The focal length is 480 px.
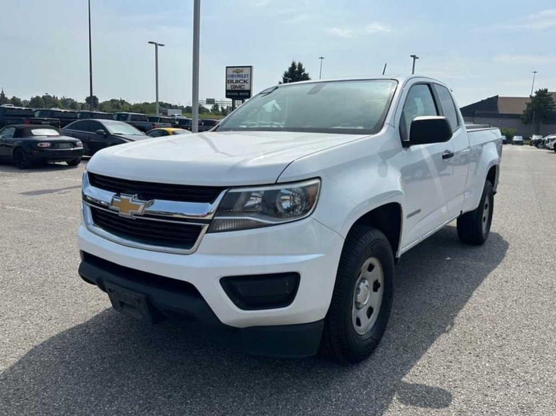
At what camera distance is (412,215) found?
3.55 metres

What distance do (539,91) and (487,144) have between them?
77.7 metres

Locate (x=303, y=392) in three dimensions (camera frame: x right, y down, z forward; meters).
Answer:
(0.15, 1.04, 2.69)

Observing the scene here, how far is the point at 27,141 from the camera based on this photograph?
14234 mm

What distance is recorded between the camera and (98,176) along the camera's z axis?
2924 millimetres

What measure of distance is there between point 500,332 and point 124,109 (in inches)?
2890

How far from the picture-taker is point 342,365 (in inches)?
116

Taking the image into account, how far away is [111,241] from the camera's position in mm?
2756

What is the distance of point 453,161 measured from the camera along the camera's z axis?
4414 mm

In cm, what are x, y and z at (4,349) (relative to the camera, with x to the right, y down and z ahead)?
(-182, 94, 317)

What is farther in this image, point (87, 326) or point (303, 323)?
point (87, 326)

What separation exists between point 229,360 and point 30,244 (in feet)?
12.2

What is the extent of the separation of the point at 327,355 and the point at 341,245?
2.47 ft

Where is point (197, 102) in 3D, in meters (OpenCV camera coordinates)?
(-2.10, -2.74, 12.41)

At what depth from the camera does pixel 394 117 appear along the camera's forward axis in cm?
346

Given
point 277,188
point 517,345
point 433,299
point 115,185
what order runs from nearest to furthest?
1. point 277,188
2. point 115,185
3. point 517,345
4. point 433,299

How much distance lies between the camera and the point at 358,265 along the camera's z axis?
2693mm

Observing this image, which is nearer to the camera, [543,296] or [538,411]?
[538,411]

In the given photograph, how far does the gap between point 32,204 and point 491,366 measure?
7.81 meters

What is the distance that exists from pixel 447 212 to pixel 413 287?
764 mm

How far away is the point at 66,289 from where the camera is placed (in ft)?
13.8

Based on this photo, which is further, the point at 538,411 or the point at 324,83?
the point at 324,83

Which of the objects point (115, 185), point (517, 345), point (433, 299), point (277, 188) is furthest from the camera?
point (433, 299)
